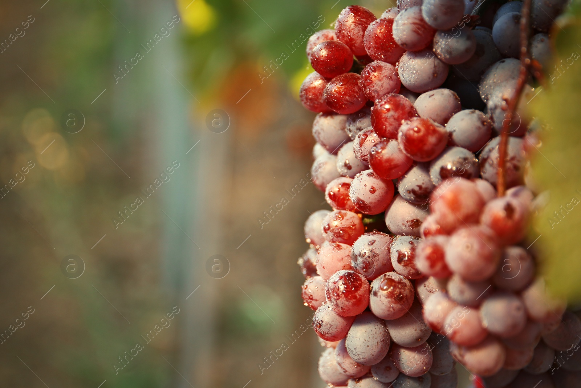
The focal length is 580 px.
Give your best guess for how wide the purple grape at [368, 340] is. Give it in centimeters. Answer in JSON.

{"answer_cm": 1.4}

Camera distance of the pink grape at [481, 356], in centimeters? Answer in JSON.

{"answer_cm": 15.2}

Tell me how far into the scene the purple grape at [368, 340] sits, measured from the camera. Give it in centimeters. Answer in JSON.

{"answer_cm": 18.7}

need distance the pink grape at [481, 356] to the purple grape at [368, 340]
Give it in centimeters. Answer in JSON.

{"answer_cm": 4.3}

